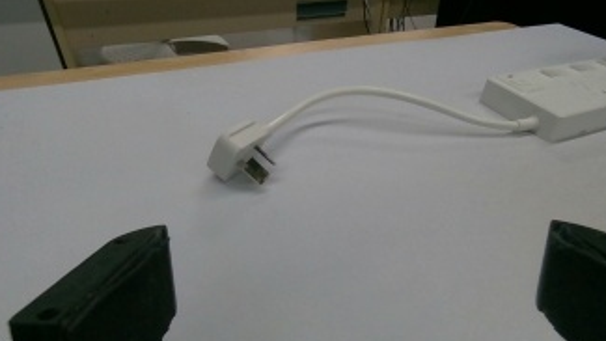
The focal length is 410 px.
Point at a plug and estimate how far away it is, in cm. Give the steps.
Pixel: (237, 146)
Edge pixels: (213, 148), (265, 153)
Span in pixels = √((265 − 213)² + (153 − 148)²) = 52 px
Real span ≈ 3.4 cm
Depth = focal length × real span / span in pixels = 410 × 3.4 / 52 = 26.8 cm
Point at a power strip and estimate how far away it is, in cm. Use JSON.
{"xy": [592, 95], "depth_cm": 36.0}
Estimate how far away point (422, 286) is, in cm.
21.4
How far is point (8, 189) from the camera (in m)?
0.261
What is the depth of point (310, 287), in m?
0.210
